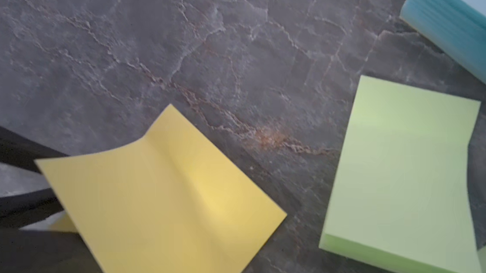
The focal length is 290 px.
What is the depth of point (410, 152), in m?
0.123
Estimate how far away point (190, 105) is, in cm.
15.2
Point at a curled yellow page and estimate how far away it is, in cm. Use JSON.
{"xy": [197, 210], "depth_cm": 14.1}
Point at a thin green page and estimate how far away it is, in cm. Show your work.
Position in the image: (400, 223)
Opposite edges: (338, 165), (467, 195)
Span in the image = √((467 − 338)² + (195 − 165)²) = 132 px
Actual span ≈ 5.0 cm
Depth = focal length × actual span / span in the image = 290 × 5.0 / 132 = 11.0 cm
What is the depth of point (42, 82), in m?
0.165
